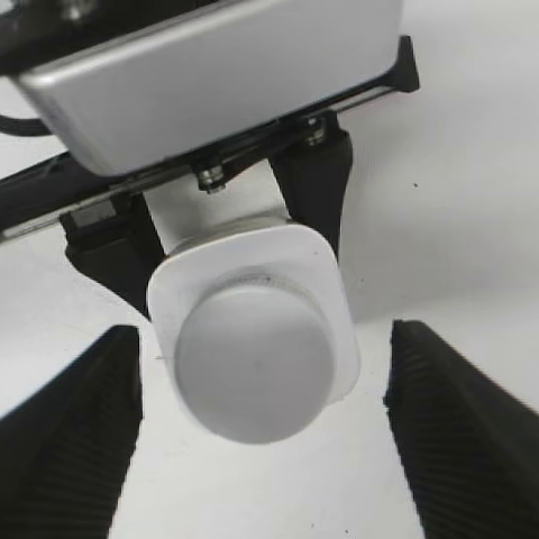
**What's the distance between the gripper's fingertips and the cap at pixel x=254, y=371? Roughly is fine.**
12 mm

